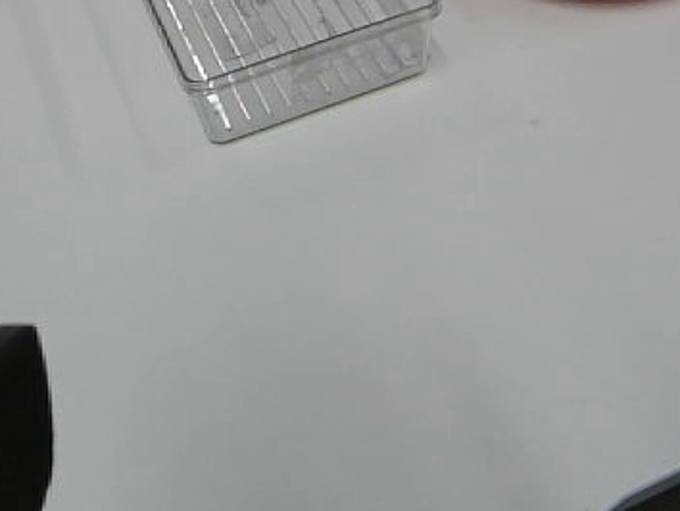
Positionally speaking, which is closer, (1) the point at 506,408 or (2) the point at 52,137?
(1) the point at 506,408

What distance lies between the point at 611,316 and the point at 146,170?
0.227 metres

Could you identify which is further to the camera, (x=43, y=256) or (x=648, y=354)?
(x=43, y=256)

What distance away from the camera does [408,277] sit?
0.421m

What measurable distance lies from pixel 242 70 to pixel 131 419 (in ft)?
0.521

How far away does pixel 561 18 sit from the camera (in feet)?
1.672

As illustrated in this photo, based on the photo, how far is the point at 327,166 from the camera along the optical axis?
45.9 cm

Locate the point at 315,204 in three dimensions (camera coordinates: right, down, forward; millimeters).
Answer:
(-11, -24, 446)

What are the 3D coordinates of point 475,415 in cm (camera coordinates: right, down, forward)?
(5.3, 6.2, 38.3)

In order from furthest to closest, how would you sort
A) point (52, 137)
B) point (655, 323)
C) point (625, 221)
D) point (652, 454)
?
point (52, 137) > point (625, 221) > point (655, 323) > point (652, 454)

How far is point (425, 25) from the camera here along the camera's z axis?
45.8 cm

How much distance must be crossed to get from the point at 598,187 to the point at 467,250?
7.2 centimetres

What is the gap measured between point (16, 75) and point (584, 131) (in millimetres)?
299

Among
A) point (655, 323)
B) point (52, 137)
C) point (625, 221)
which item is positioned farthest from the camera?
point (52, 137)

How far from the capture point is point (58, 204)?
0.455m

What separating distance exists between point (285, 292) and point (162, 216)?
0.074 metres

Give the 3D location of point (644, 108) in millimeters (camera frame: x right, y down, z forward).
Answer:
(153, -74, 469)

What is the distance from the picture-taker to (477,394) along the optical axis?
15.29 inches

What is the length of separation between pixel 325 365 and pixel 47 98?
216mm

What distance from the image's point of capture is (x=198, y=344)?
0.407 m

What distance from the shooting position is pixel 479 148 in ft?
1.510

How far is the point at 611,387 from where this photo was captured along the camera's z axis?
38.7 centimetres

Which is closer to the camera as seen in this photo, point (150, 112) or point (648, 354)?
point (648, 354)
